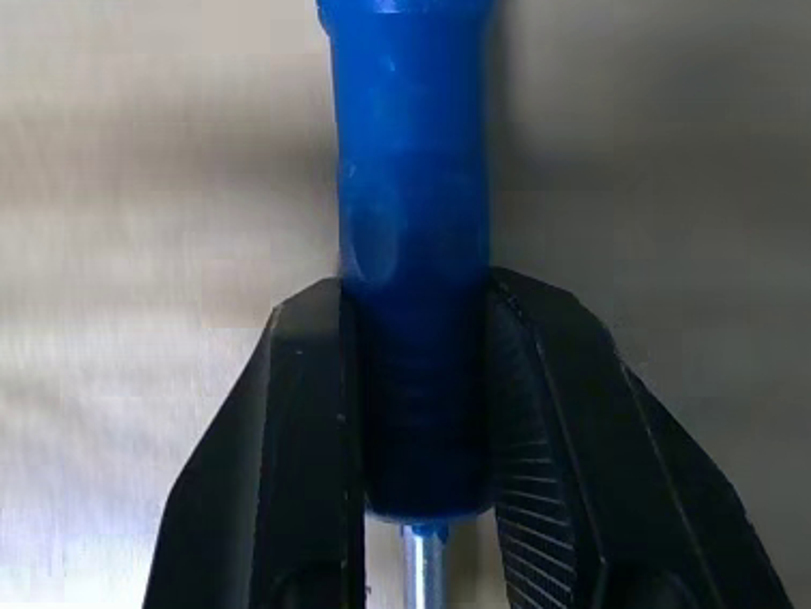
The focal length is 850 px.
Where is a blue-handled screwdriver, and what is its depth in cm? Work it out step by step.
Pixel: (404, 95)
Edge pixels: (342, 236), (488, 236)
Apparent span = 488 - 342 = 146 px
Real span ≈ 1.6 cm
Depth = focal length × real span / apparent span = 850 × 1.6 / 146 = 9.3 cm
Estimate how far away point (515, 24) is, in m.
0.113
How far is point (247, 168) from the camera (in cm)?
11.4
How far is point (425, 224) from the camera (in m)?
0.089
